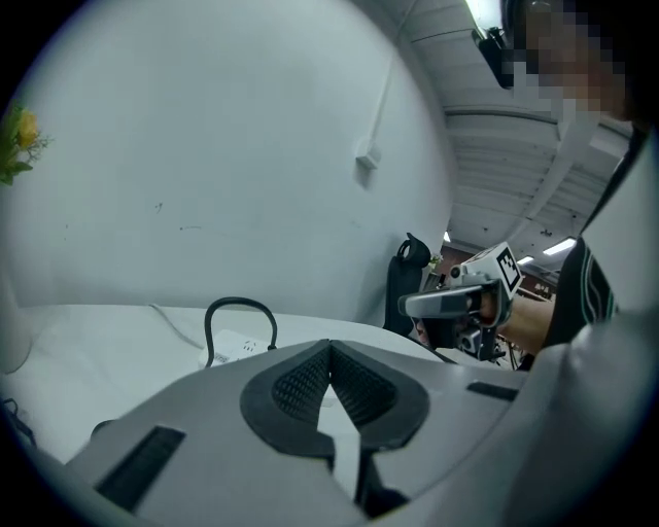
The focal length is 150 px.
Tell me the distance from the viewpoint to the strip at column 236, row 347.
21.7 centimeters.
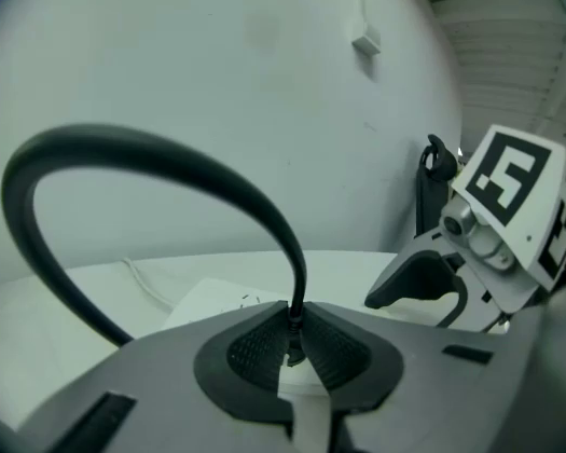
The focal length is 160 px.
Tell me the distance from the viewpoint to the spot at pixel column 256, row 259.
30.9 centimeters.
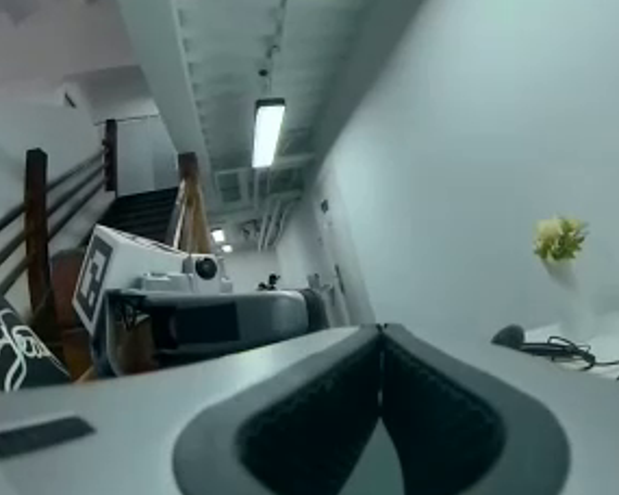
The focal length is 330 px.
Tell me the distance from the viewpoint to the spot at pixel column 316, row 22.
178.7 centimeters.
